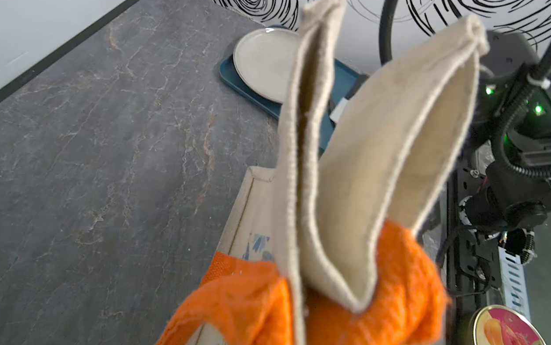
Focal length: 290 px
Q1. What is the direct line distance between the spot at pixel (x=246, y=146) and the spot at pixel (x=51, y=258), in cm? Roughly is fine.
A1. Approx. 28 cm.

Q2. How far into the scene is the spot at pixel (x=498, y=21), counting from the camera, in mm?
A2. Approx. 521 mm.

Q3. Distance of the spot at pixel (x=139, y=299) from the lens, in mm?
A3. Approx. 366 mm.

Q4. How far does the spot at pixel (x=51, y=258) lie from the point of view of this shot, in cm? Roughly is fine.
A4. Approx. 37 cm.

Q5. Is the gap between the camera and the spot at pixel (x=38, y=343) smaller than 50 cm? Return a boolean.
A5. True

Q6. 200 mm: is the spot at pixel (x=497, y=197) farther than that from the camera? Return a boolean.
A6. True

